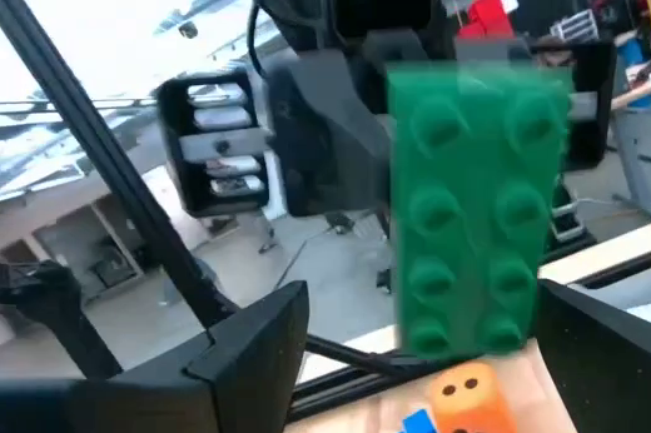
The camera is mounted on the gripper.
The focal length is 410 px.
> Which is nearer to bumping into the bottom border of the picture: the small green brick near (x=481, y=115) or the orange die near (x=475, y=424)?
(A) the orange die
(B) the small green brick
A
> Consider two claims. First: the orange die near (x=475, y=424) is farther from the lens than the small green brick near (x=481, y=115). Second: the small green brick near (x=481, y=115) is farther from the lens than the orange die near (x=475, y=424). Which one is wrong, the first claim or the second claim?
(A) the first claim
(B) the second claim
B
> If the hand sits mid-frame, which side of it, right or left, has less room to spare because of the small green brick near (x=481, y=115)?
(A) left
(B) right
B
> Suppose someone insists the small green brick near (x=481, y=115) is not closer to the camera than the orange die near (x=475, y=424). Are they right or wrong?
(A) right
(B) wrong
B
